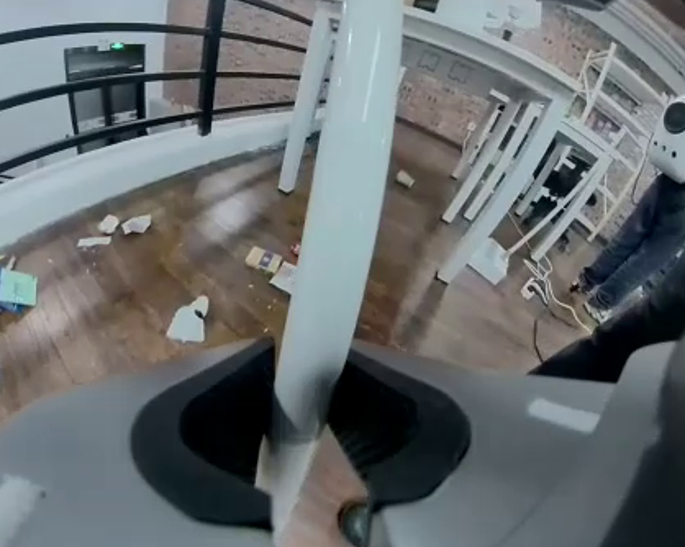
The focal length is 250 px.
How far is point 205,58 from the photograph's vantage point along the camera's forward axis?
0.646 meters

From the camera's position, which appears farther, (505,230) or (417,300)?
(505,230)

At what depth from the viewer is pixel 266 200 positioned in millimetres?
911

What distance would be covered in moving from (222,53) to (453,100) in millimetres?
4205

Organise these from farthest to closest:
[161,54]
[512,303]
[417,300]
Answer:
[161,54] > [512,303] > [417,300]

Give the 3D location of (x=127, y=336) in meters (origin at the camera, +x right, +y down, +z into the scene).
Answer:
(-0.451, 0.163, 0.417)

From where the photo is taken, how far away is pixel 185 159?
833 mm

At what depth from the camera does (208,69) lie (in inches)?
27.15

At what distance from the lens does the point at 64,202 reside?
0.457m

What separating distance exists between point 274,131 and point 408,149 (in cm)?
138.3

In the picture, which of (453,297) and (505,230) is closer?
(453,297)

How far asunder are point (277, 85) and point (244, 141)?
3.292m

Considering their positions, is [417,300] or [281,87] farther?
[281,87]

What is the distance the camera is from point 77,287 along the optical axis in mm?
406

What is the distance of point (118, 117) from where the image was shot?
3.382m

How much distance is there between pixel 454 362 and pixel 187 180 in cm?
113.6

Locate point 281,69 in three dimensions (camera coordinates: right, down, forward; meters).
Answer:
(-0.890, -3.341, 3.103)

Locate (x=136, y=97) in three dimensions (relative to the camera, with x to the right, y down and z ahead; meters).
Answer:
(-4.677, -3.957, 3.490)

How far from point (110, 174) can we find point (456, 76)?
1.369 metres

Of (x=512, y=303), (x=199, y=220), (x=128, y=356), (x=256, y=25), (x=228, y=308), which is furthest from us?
(x=256, y=25)

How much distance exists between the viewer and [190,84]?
358.6cm

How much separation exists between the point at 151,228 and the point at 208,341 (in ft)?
1.392

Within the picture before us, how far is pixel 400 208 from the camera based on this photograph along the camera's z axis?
1.236 meters
